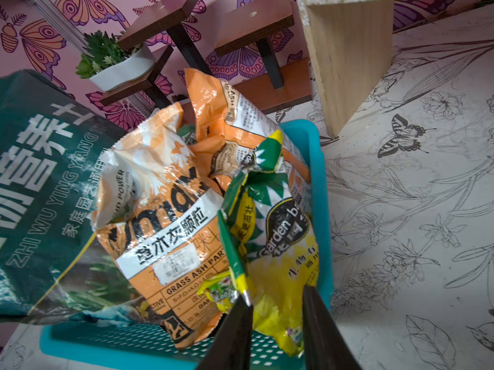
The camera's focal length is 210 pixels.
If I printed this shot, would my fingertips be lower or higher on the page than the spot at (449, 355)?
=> Higher
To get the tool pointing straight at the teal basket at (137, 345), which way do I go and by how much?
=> 5.7 inches left, then 5.8 inches down
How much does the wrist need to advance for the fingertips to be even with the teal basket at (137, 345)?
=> Approximately 2.2 inches
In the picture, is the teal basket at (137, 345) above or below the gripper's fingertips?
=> Below
